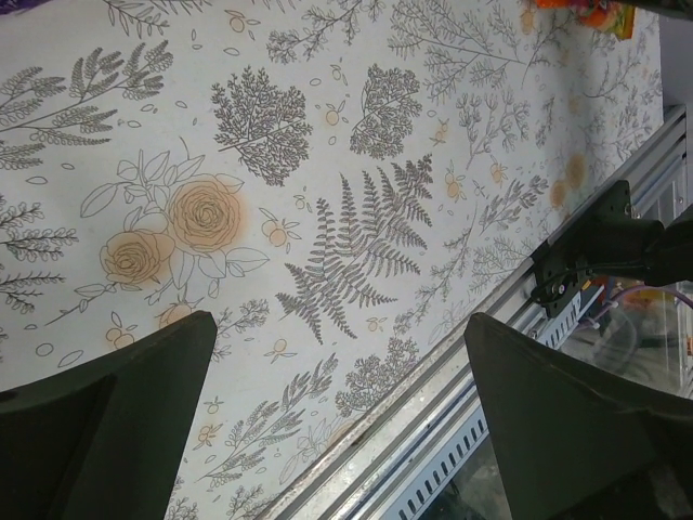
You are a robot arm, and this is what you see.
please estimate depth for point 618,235 Approx. 42.0 cm
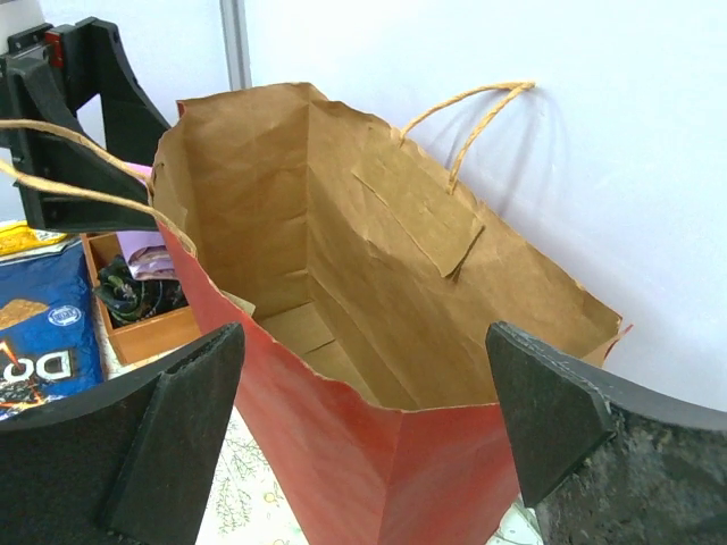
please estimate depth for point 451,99 Approx. 33.3 cm
